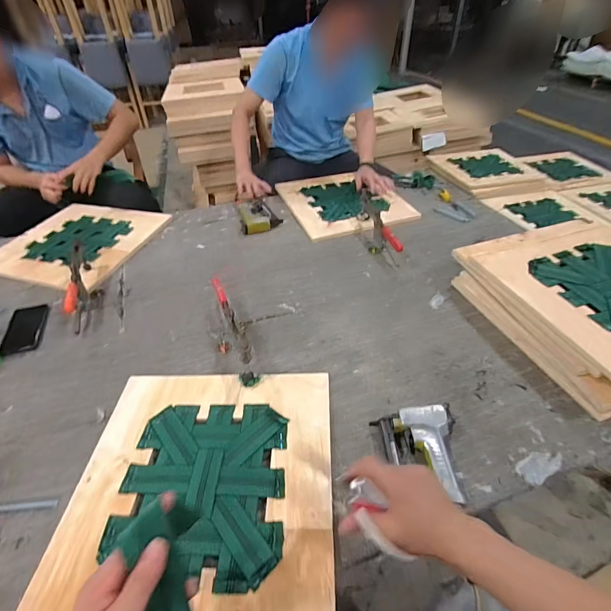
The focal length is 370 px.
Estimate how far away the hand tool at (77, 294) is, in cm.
92.9
